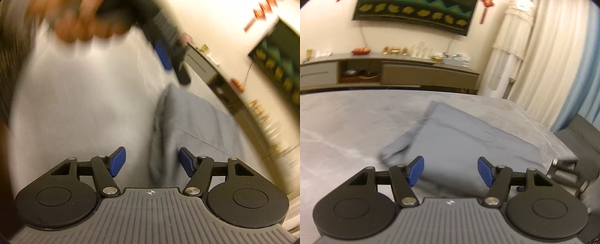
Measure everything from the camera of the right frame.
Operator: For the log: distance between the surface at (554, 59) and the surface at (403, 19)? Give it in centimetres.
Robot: approximately 190.0 cm
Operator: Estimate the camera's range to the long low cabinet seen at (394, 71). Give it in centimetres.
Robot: approximately 126.2 cm
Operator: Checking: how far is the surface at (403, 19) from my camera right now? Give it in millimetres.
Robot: approximately 1153 mm
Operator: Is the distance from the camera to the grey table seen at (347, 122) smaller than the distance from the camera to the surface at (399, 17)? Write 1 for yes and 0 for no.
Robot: 1
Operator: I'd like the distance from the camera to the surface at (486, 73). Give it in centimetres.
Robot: approximately 195.3 cm
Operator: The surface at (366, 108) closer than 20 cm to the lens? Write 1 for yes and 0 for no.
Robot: 0
